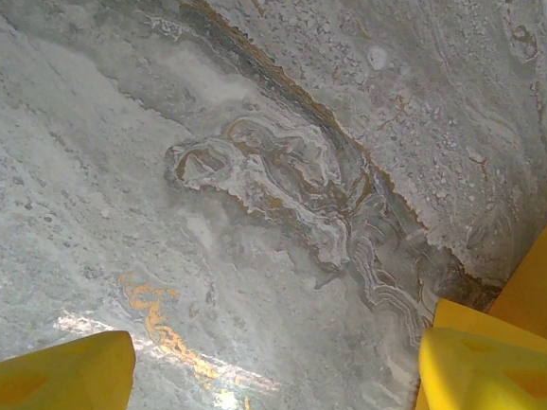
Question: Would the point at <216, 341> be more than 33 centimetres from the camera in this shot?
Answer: no

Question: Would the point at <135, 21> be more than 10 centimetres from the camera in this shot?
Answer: yes

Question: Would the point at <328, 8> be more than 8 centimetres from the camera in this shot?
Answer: yes

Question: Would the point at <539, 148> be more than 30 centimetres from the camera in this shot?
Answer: no

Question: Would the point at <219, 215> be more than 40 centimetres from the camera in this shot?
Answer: no

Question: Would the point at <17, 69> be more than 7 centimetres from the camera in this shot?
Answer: yes

